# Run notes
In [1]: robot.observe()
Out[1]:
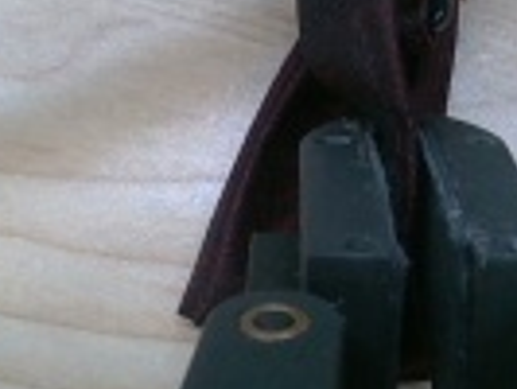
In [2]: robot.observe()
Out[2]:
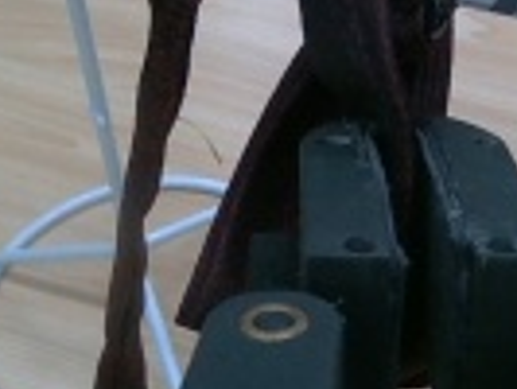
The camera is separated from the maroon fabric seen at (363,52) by 99 mm.
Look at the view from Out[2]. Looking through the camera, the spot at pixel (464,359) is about 78 mm away.
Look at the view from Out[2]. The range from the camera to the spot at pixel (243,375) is 66 mm.
